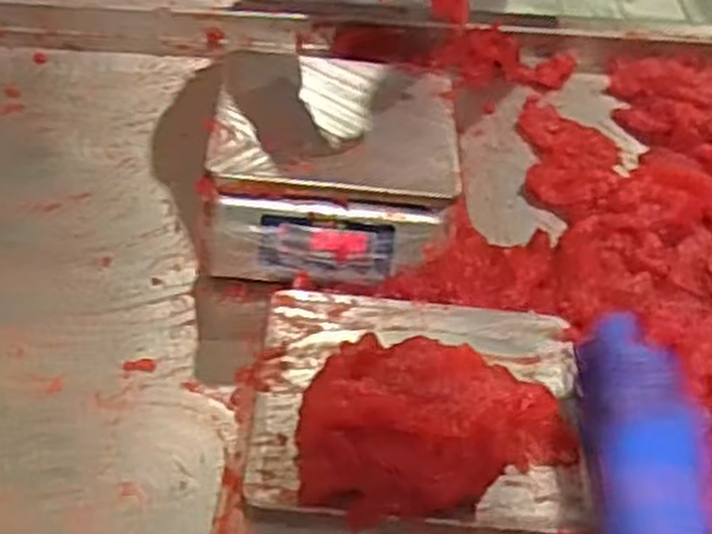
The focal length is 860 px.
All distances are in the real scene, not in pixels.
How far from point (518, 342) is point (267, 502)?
20.7cm

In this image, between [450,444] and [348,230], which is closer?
[450,444]

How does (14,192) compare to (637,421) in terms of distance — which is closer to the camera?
(637,421)

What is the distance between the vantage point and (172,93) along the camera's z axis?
975 mm

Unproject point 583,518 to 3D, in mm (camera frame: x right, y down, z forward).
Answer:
(129, 142, 494)

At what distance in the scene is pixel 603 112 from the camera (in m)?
1.023

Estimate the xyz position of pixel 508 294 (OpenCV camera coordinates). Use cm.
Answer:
(13.1, 2.4, 74.8)

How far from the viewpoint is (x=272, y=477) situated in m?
0.489

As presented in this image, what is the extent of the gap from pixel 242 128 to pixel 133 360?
223 millimetres

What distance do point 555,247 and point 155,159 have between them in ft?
1.349

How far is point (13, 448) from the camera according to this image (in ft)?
2.161

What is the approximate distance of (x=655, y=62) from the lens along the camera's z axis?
1.017 metres

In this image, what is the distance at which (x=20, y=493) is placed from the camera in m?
0.634

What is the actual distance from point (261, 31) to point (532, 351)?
61.7 centimetres

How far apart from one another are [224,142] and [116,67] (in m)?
0.318

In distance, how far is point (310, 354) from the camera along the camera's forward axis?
55.5cm

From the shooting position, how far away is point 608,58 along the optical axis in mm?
1042

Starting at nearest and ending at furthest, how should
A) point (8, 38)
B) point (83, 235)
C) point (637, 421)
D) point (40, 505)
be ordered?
1. point (637, 421)
2. point (40, 505)
3. point (83, 235)
4. point (8, 38)

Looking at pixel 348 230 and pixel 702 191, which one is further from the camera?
pixel 702 191

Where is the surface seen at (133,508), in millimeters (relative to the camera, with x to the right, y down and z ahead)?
(-164, 179, 631)

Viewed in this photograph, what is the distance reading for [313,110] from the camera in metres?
0.790

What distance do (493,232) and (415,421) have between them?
0.438 meters

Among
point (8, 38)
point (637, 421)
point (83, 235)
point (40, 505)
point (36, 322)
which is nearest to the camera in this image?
point (637, 421)
